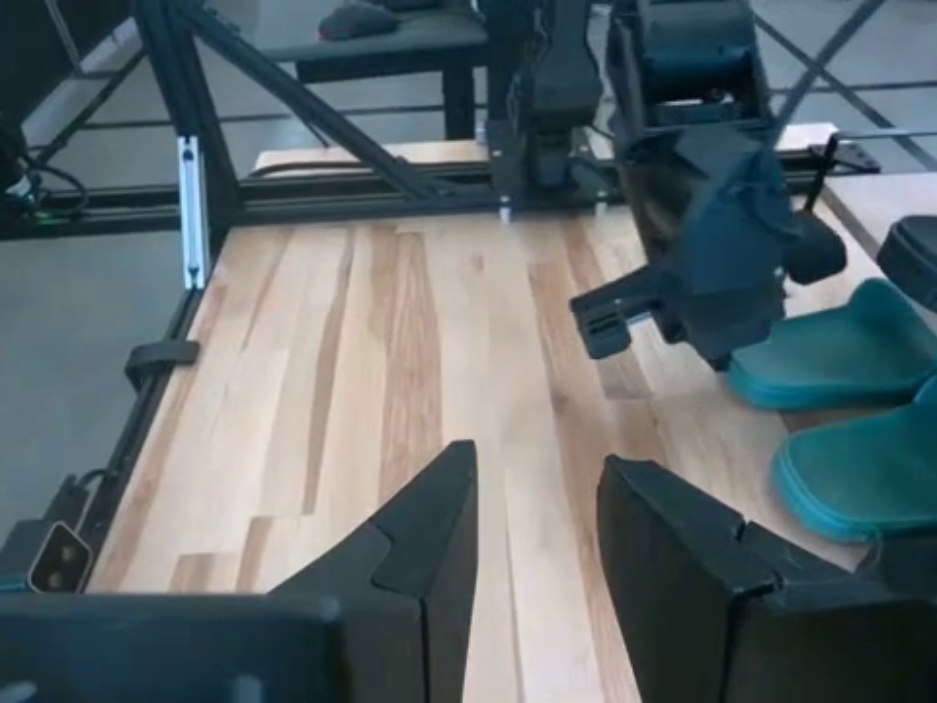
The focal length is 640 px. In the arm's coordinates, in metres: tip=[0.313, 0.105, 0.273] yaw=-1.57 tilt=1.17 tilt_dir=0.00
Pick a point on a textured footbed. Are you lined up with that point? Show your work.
Textured footbed: at (924, 467)
Where the gripper would land if lowered vertically: below the picture
Error right in the picture ≈ 0.285 m
Error up in the picture ≈ 0.184 m
Picture right, in the arm's axes = (cos(yaw), sin(yaw)) = (cos(-1.57), sin(-1.57)) = (0.001, -1.000)
Picture up, in the arm's axes = (-sin(yaw), cos(yaw)) = (1.000, 0.001)
Move = error right · picture right + error up · picture up = 0.285 · (0.001, -1.000) + 0.184 · (1.000, 0.001) = (0.184, -0.285) m
Goal = tip + move = (0.313, 0.105) + (0.184, -0.285) = (0.497, -0.180) m
Length of the move = √(0.184² + (-0.285)²) = 0.339 m
Lined up (within 0.02 m)? 0.339 ≥ 0.02, so no
